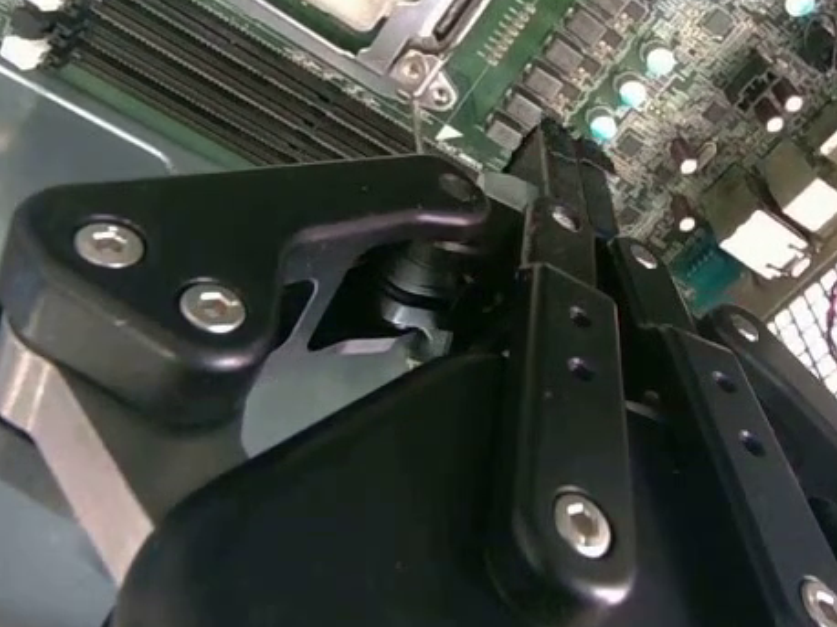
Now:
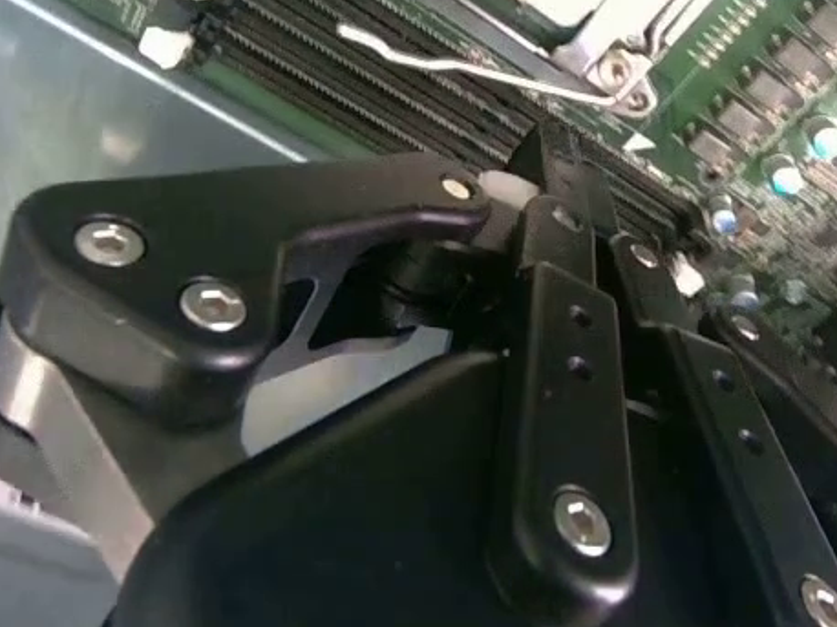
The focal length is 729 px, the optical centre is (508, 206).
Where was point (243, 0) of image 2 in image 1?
[96, 13]
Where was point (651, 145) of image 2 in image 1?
[459, 135]
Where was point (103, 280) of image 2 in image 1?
on the gripper
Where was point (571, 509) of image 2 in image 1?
on the gripper
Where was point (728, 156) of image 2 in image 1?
hidden
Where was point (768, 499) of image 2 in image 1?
on the gripper
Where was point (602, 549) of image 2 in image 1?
on the gripper
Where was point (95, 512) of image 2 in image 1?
on the gripper
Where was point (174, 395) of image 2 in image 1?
on the gripper
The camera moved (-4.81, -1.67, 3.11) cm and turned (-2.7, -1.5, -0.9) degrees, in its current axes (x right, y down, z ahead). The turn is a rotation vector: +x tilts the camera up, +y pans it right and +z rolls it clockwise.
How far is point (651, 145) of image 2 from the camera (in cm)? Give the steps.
Same point in image 1: (459, 135)
Lens distortion: small
Corrected for the turn = (459, 135) rotated by (2.7, 1.5, 0.9) degrees = (479, 100)
Parallax in x = 479 - 651 = -172 px
Pixels from centre = 479 - 508 = -29 px
Depth = (focal length * move right - pixels from centre * move ahead) / parallax = (729 * (-4.81) - (-29) * 3.11) / (-172) = (-3506.49 - (-90.19)) / (-172) = -3416.3 / (-172) = 19.9 cm
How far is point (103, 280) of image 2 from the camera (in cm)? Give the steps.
Same point in image 1: it moves with the camera, so can't triangulate
Depth ~ 6.6 cm
